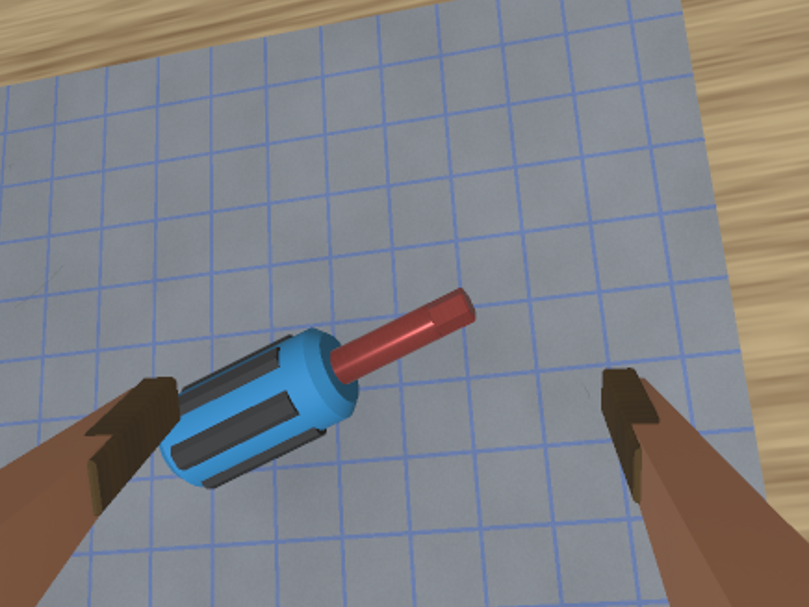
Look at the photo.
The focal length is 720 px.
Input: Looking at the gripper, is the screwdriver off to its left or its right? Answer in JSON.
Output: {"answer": "left"}
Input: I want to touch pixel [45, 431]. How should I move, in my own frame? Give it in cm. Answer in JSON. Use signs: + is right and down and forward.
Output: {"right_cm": -11.6, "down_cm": 4.9, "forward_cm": 7.9}
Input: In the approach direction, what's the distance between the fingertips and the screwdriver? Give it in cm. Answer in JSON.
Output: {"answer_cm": 4.2}
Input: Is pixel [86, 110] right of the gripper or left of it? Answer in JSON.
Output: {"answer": "left"}
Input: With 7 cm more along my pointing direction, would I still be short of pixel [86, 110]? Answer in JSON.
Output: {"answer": true}
